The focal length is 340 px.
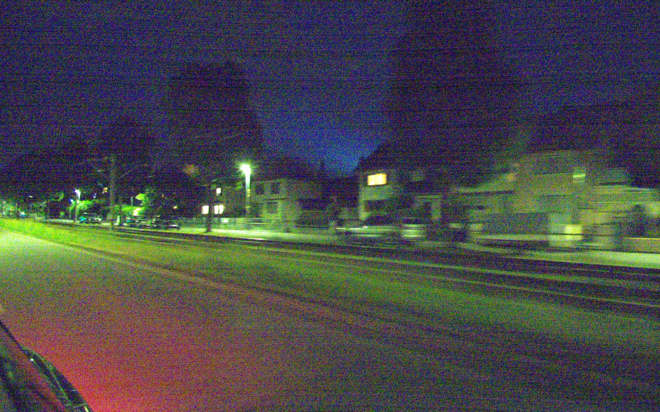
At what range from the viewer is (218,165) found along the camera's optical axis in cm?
2703

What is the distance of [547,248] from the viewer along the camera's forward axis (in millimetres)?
12401

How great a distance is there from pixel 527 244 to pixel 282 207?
115 feet

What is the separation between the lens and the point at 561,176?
23.7 meters

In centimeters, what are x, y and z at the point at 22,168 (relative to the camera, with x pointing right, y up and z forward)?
(-6760, 798, 7657)

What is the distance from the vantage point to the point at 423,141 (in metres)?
15.8

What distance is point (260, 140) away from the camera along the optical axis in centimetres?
3066

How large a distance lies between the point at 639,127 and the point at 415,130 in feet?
138

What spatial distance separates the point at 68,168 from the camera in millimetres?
51799

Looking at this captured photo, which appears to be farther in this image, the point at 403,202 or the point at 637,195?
the point at 403,202

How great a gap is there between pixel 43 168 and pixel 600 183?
83.1 meters

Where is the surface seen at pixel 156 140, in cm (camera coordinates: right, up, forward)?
(-2070, 769, 4222)

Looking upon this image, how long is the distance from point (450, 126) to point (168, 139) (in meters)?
22.0

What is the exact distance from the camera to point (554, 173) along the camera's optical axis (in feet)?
78.5

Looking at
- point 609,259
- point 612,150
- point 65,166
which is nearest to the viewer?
point 609,259

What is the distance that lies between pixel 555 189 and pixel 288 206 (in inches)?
1199

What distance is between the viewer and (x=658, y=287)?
611 centimetres

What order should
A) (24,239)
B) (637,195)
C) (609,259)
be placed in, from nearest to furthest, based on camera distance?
(609,259) < (24,239) < (637,195)

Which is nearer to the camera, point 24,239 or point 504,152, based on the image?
point 504,152

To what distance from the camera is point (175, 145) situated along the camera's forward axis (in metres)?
27.5

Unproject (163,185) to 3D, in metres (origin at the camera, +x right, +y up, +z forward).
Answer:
(-24.05, 2.73, 51.06)

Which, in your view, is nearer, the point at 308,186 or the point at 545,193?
the point at 545,193

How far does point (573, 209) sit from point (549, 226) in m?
14.1
